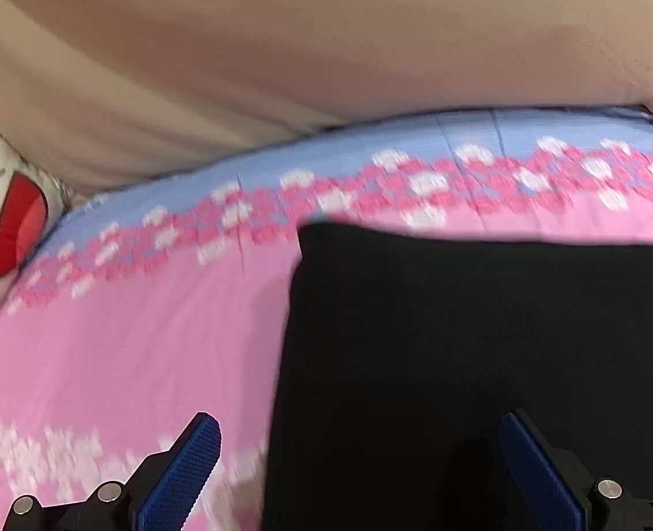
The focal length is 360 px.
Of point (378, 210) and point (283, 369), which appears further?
point (378, 210)

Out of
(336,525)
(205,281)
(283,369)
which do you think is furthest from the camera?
(205,281)

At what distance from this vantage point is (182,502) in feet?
0.252

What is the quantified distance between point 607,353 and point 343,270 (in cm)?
16.5

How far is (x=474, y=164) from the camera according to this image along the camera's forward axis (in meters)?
0.333

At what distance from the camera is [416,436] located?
147mm

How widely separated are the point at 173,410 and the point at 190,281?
0.125m

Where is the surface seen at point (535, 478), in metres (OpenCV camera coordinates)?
(0.058, 0.058, 0.073)

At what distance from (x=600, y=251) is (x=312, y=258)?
206 mm

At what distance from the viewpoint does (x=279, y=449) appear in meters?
0.157

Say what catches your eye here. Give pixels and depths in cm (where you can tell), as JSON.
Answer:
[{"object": "pink rose bedspread", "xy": [101, 333], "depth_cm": 28.4}, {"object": "folded black pants", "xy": [521, 402]}]

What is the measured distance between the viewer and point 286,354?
0.197 m

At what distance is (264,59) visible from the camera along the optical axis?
324mm

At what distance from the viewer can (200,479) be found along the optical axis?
91 mm

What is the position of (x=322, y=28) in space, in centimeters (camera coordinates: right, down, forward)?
(-1.0, -22.6, 28.5)

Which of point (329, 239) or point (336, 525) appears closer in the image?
point (336, 525)

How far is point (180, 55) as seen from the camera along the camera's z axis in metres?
0.318

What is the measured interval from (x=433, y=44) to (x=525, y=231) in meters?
0.203
